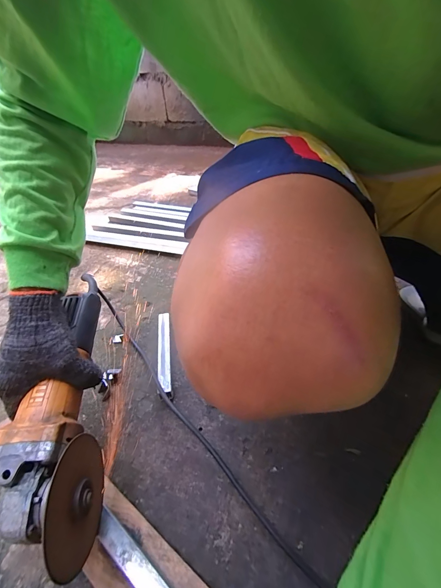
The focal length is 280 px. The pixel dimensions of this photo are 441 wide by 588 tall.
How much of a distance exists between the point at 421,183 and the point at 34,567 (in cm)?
55.2

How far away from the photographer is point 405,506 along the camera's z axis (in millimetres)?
130

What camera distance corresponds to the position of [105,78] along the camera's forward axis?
0.27 meters

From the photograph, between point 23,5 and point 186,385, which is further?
point 186,385

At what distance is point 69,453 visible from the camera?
229mm

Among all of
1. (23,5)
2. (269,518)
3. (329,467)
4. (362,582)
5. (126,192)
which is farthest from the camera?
(126,192)

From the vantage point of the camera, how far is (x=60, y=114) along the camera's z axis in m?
0.29

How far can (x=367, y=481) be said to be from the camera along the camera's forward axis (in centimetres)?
31.3

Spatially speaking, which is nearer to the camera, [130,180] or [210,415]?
[210,415]

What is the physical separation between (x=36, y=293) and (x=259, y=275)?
27.0 centimetres

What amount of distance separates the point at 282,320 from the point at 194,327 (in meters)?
0.04

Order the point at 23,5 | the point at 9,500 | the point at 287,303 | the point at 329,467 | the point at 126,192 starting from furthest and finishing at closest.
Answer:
the point at 126,192
the point at 329,467
the point at 9,500
the point at 23,5
the point at 287,303

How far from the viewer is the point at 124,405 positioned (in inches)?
15.87

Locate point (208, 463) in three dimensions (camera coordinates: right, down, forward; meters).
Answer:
(-0.015, 0.206, 0.336)

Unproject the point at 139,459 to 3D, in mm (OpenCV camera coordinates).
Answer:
(-103, 208, 345)

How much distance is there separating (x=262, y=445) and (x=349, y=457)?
102mm

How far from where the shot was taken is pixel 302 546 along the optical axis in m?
0.27

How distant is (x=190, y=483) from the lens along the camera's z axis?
0.32m

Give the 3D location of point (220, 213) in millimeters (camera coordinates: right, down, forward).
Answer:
(-1, -48, 167)

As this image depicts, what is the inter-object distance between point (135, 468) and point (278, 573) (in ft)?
0.60

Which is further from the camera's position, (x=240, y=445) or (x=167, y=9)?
(x=240, y=445)

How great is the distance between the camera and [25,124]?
0.28m

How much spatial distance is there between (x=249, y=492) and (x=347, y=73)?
1.256ft
